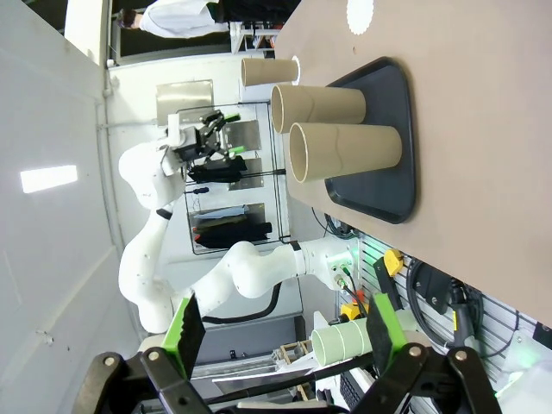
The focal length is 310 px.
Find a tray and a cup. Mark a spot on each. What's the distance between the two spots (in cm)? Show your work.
Tray: at (382, 194), depth ~ 52.3 cm
Cup: at (296, 103), depth ~ 47.8 cm
Offset in the image plane ~ 20.8 cm
Depth offset = 52.3 - 47.8 = 4.5 cm
Straight-line distance = sqrt(offset in the image plane**2 + depth offset**2) = sqrt(20.8**2 + 4.5**2) = 21.3 cm
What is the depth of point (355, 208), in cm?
60.8
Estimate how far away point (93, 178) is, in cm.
342.3
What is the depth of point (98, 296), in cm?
303.8
